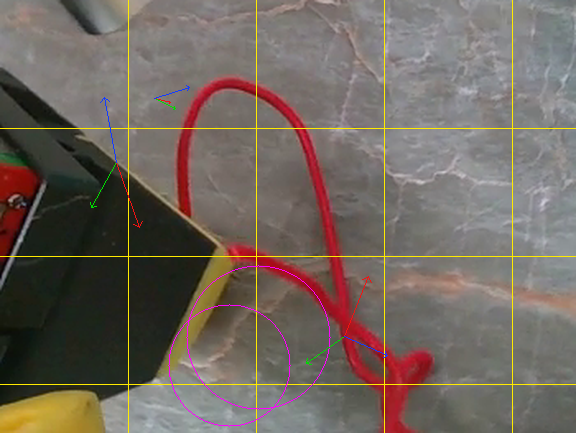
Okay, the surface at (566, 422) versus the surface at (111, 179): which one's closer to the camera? surface at (111, 179)
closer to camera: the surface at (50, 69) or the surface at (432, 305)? surface at (432, 305)
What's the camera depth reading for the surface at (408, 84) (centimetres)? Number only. 18.8
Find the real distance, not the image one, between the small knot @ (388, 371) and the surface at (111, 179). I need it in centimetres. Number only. 8.7
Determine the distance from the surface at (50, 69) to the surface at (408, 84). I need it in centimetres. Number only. 13.8
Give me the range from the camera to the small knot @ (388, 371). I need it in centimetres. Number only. 16.5
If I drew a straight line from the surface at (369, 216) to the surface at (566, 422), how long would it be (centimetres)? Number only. 7.2
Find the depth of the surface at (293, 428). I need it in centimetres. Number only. 17.0
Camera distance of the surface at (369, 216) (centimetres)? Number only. 18.0
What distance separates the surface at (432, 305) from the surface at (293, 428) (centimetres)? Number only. 4.8
